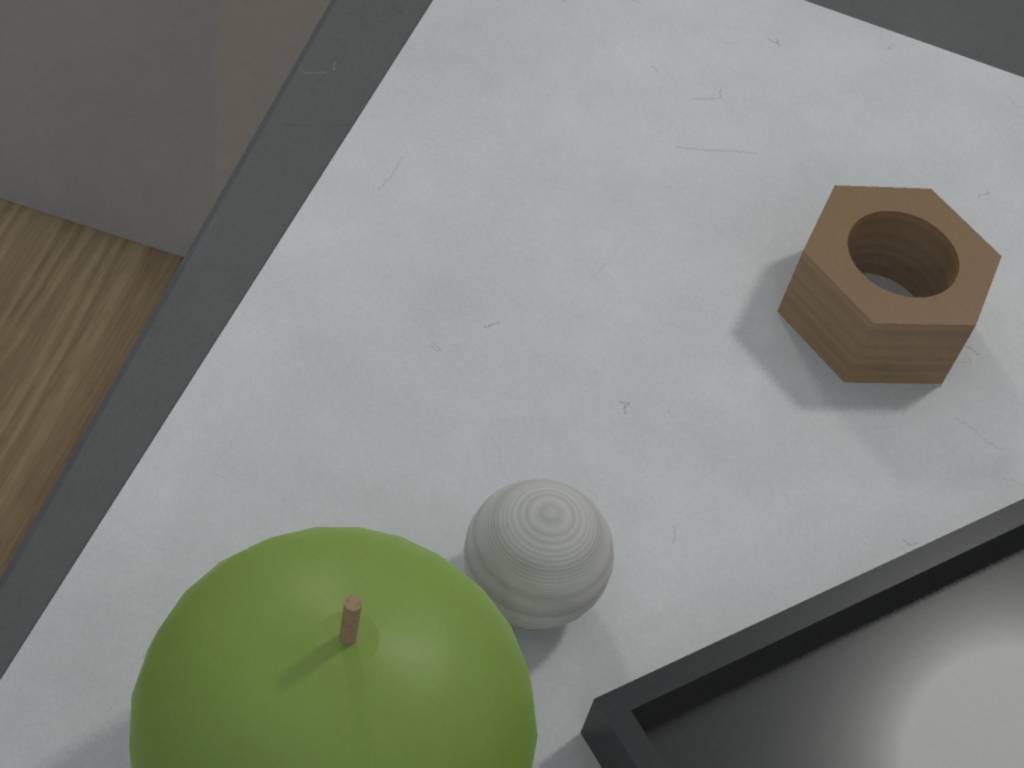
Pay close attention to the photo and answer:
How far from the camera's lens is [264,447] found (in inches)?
12.88

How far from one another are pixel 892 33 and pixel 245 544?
0.224 meters

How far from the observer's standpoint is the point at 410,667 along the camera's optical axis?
0.787 feet

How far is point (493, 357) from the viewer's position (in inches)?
13.74

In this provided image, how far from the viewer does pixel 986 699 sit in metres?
0.313

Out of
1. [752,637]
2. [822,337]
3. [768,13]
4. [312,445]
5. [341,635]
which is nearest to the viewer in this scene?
[341,635]

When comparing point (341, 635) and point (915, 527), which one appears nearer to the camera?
point (341, 635)

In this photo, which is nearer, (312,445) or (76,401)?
(312,445)

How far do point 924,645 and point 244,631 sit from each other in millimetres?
140

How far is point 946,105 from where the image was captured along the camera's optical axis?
1.372ft

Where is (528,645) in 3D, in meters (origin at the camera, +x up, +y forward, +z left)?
(-0.048, 0.309, -0.003)

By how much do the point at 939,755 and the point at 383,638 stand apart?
0.390 ft

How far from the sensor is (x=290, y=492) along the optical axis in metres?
0.322

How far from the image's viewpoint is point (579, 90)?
1.318 ft

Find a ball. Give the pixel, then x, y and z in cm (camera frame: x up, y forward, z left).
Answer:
(539, 552), at (-2.9, 29.2, -0.5)

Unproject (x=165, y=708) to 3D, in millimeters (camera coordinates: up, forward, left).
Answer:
(-47, 242, 50)

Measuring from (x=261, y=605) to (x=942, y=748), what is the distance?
5.29 inches

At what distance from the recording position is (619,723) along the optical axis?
28.8 cm
